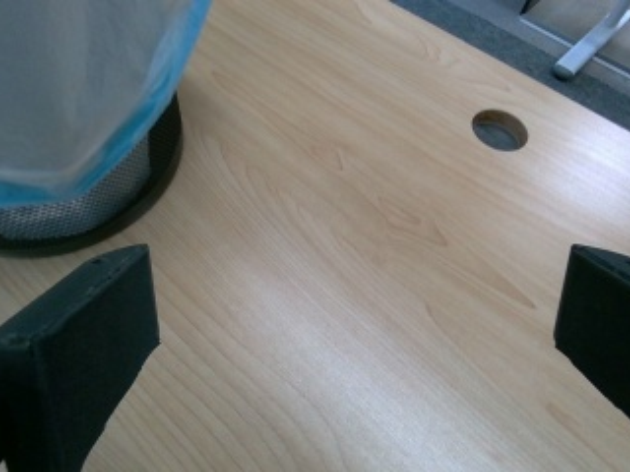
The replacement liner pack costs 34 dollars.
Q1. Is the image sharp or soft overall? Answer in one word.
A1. Soft

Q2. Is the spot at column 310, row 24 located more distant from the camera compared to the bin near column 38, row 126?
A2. yes

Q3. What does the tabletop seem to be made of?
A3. It seems to be made of wood or a wood-look laminate.

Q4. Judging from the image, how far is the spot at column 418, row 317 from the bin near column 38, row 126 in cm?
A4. about 22.8 centimeters

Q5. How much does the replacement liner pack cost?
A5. The replacement liner pack costs 34 dollars.

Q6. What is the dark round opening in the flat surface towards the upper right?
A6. It looks like a cable hole in the desk.

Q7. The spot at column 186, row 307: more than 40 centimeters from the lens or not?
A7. no

